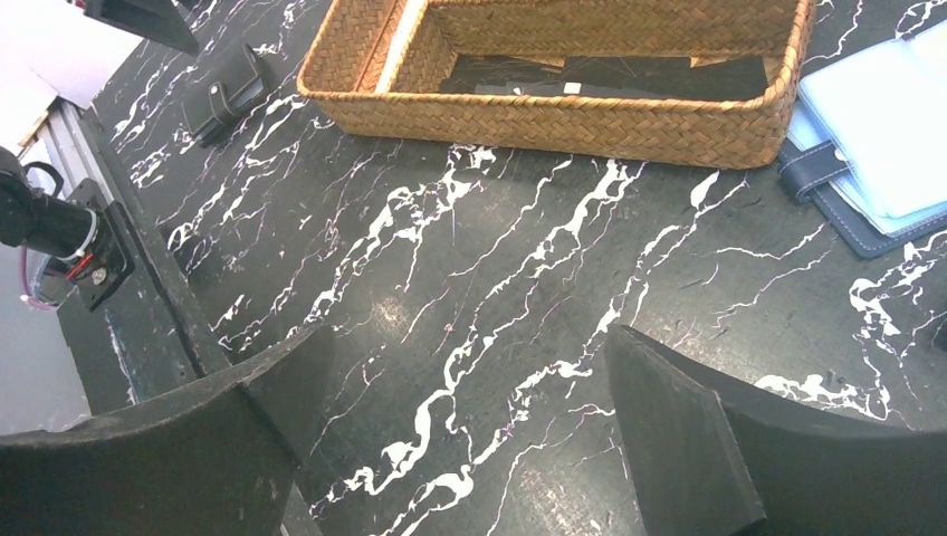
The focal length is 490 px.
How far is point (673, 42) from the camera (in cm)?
32.0
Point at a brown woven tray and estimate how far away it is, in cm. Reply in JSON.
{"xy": [698, 133], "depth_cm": 26.8}
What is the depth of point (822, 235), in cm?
26.6
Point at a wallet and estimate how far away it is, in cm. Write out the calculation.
Location: (225, 95)
Opposite edges: (187, 128), (262, 62)
Span in the image = sqrt((262 - 187)**2 + (128 - 62)**2) = 100 px
Actual span ~ 10.9 cm
Distance = focal length * actual span / span in the image = 490 * 10.9 / 100 = 53.4 cm
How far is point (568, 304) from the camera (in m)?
0.311
